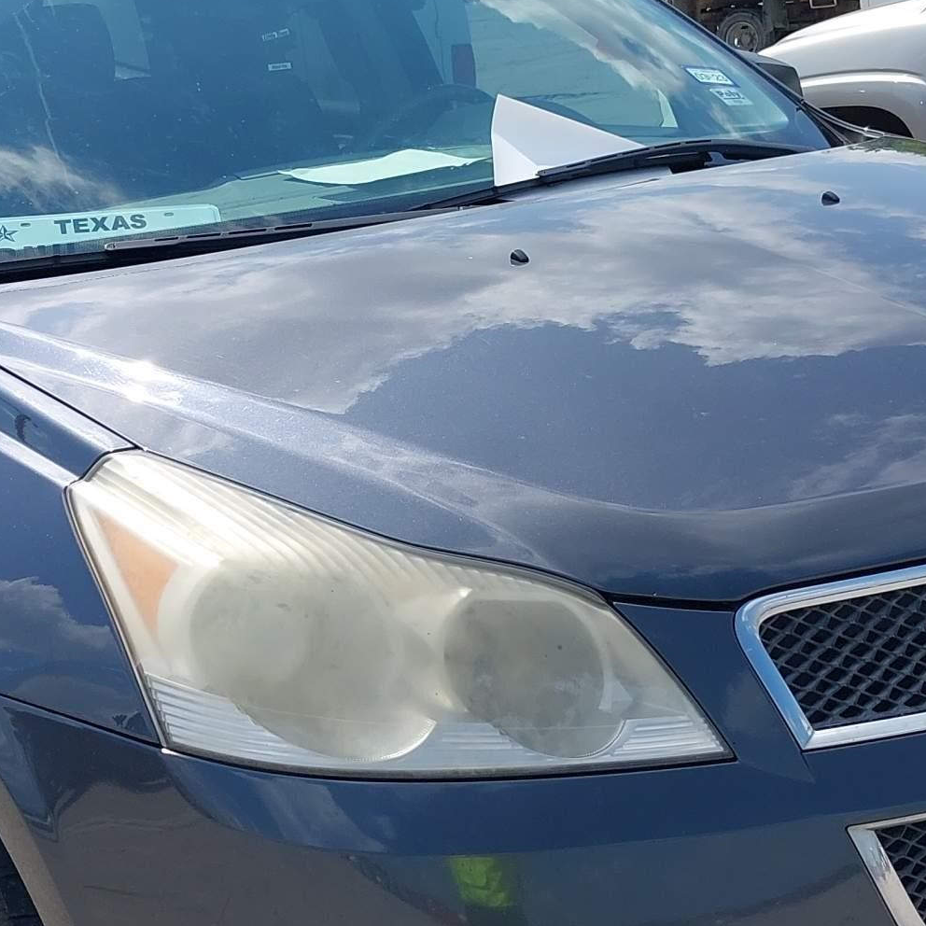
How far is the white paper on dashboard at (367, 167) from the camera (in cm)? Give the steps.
Endpoints: (300, 181), (460, 153)
Physical span ~ 24.9 cm
Span in pixels = sqrt((460 - 300)**2 + (181 - 153)**2) = 162 px
Focal length ~ 1930 px
Depth = focal length * physical span / span in pixels = 1930 * 24.9 / 162 = 296.6 cm
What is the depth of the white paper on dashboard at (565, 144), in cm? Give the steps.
Endpoints: (497, 96), (642, 145)
Physical span ~ 24.7 cm
Span in pixels = sqrt((642 - 497)**2 + (145 - 96)**2) = 153 px
Depth = focal length * physical span / span in pixels = 1930 * 24.7 / 153 = 311.6 cm
